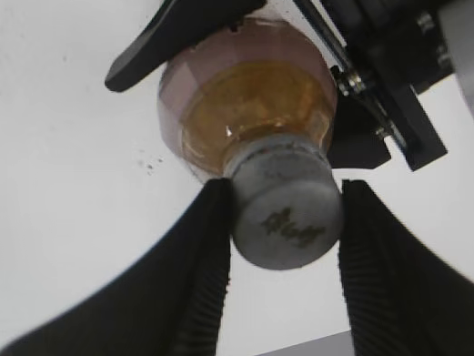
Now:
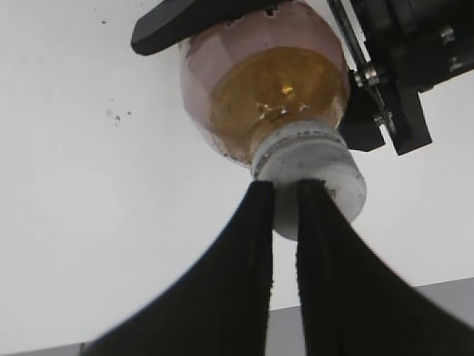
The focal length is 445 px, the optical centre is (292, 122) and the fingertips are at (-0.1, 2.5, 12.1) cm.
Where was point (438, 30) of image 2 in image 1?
[414, 18]
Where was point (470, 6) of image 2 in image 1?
out of view
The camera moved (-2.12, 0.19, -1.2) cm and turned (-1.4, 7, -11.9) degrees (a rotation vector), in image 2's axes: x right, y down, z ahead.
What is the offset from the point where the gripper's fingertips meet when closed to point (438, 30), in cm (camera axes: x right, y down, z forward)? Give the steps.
In image 1: (414, 18)
Lens distortion: small
With the camera's turn undone = (414, 18) rotated by (1.4, -7, 11.9) degrees = (377, 31)
Disparity in x = 377 − 438 = -61 px
Pixels from centre = 377 − 292 = 85 px
Depth = (focal length × move right − pixels from centre × move ahead) ÷ disparity = (445 × (-2.12) − 85 × (-1.2)) ÷ (-61) = (-943.4 − (-102)) ÷ (-61) = -841.4 ÷ (-61) = 13.8 cm
Right of the camera = (x − centre x) × depth ÷ focal length = (438 − 292) × 13.8 ÷ 445 = 4.5 cm
Down from the camera = (y − centre y) × depth ÷ focal length = (30 − 122) × 13.8 ÷ 445 = -2.9 cm
Offset = (right, down, depth) − fingertips = (4.5, -2.9, 13.8) − (-0.1, 2.5, 12.1) = (4.6, -5.4, 1.7) cm
Between the fingers? no
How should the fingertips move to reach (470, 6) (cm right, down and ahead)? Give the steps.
In image 1: out of view, so can't triangulate
Depth by eye ≈ 14.0 cm
Right of the camera = (x − centre x) × depth ÷ focal length = (470 − 292) × 14.0 ÷ 445 = 5.6 cm
Down from the camera = (y − centre y) × depth ÷ focal length = (6 − 122) × 14.0 ÷ 445 = -3.6 cm
Offset = (right, down, depth) − fingertips = (5.6, -3.6, 14.0) − (-0.1, 2.5, 12.1) = (5.7, -6.1, 1.9) cm
Between the fingers? no
